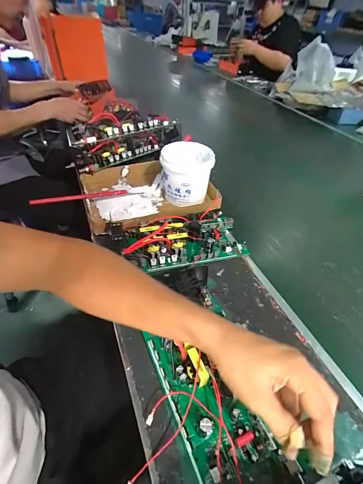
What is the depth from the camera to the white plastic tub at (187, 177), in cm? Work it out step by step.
Edge pixels: (183, 140), (183, 206)
Physical size across the view ≈ 16.1 cm
Size in the image = 206 - 140 = 66 px
Focal length ≈ 260 px
Depth = focal length × physical size / size in the image = 260 × 16.1 / 66 = 63.4 cm
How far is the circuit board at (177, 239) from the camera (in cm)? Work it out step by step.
Edge pixels: (120, 252), (231, 234)
Physical size across the view ≈ 23.3 cm
Size in the image = √((231 - 120)² + (252 - 234)²) = 112 px
Depth = focal length × physical size / size in the image = 260 × 23.3 / 112 = 54.1 cm
